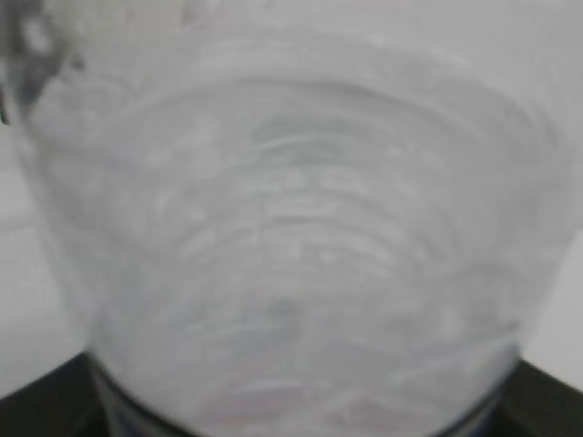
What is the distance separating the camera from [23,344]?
0.281 m

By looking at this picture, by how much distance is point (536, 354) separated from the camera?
29.0 cm

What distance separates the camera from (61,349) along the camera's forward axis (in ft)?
0.918

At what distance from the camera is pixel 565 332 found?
1.002 feet

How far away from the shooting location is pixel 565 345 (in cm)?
29.6

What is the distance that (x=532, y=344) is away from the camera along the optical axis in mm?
296
